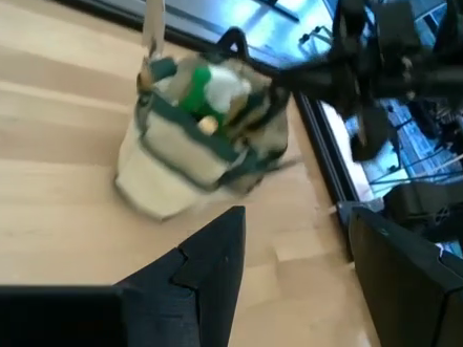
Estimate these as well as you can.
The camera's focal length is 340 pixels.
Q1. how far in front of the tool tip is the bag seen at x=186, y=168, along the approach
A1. 220 millimeters

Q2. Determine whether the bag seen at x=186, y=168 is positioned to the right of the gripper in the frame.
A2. No

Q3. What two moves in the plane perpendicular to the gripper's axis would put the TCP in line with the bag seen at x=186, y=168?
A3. Left 90 millimeters / down 67 millimeters

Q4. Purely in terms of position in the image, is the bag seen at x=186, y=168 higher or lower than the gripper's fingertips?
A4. Higher

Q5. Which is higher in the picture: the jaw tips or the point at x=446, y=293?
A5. The jaw tips

